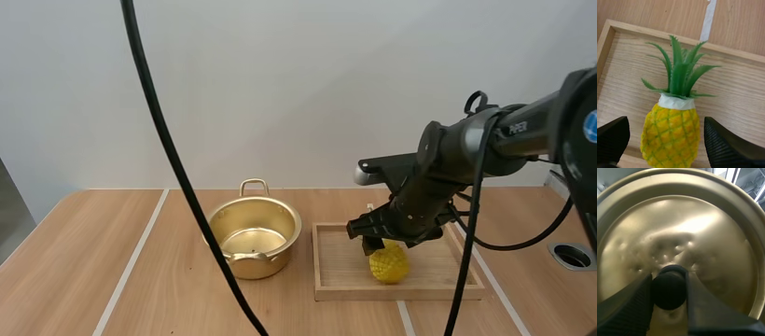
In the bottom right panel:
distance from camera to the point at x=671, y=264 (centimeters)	14.6
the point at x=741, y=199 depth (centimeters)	13.3
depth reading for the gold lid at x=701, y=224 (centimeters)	14.5
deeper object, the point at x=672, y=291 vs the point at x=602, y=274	point at x=602, y=274
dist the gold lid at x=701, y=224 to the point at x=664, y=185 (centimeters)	4.3
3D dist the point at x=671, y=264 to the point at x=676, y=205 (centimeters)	4.9
